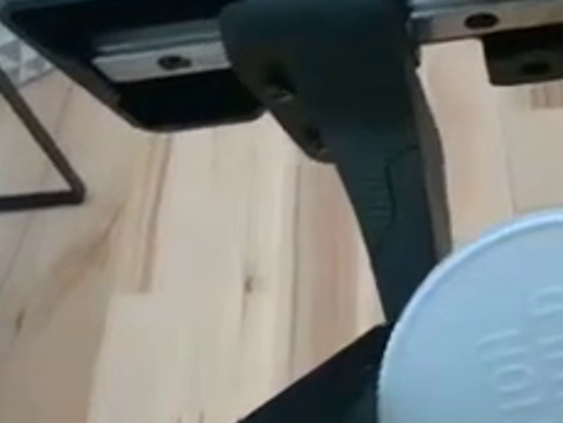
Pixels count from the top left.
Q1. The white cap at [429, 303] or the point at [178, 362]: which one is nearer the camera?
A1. The white cap at [429, 303].

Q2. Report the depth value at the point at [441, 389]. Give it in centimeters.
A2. 8.4 centimeters.

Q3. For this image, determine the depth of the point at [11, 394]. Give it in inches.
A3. 17.0 inches.

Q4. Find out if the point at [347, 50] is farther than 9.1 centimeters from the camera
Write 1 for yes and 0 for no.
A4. 1

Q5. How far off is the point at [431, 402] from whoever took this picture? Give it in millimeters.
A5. 84 millimeters.

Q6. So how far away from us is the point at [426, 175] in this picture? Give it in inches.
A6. 5.2 inches.

